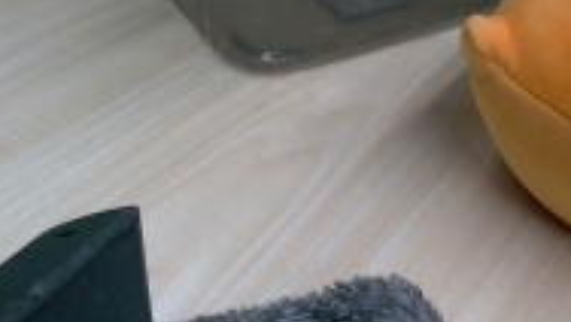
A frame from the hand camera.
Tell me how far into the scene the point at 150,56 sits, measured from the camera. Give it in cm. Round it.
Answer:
31 cm or so.
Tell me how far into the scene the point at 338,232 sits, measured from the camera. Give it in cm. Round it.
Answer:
24 cm or so.
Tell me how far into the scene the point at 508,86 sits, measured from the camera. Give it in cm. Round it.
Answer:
22 cm or so.
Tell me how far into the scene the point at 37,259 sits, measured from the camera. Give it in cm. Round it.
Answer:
8 cm or so.
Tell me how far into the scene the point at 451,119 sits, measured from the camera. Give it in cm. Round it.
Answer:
30 cm or so.
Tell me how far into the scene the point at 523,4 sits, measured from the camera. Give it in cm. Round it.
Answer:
23 cm or so.
